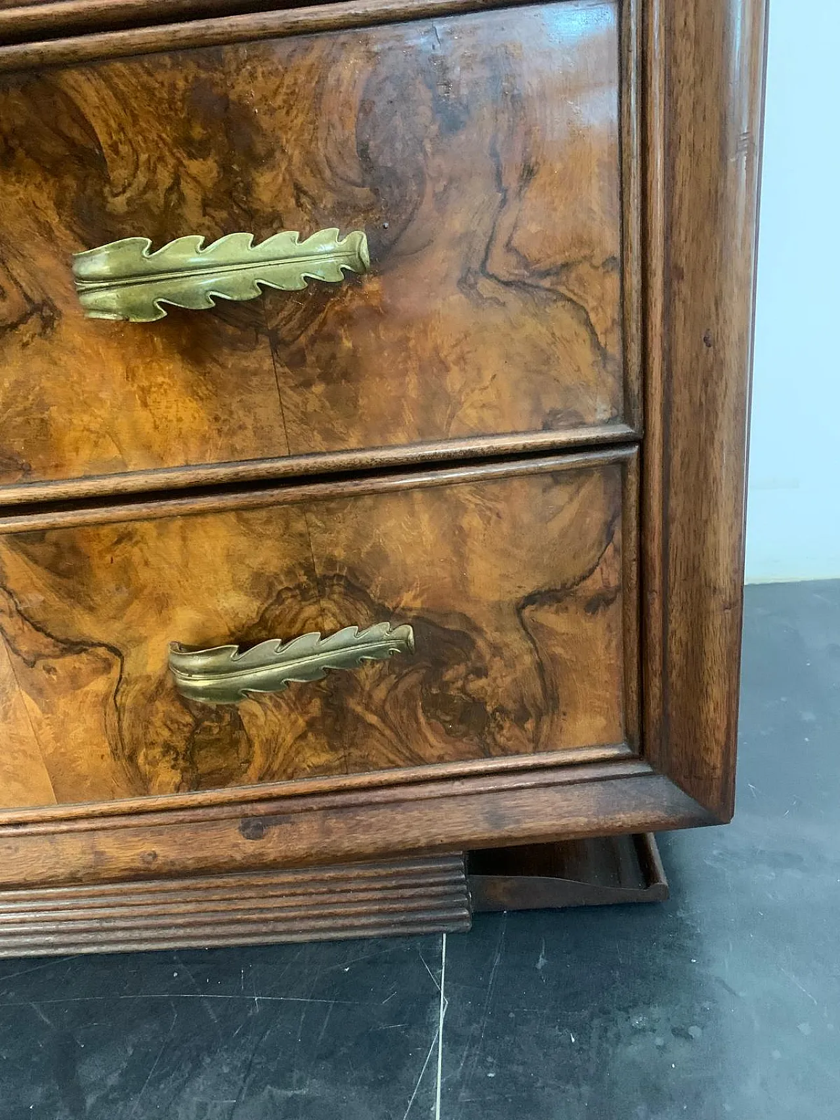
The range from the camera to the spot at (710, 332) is 63.7 cm.
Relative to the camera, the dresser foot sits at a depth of 80.4 cm.
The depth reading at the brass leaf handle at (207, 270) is 60.8 cm.
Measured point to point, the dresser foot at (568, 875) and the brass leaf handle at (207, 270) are 44.7 cm apart.
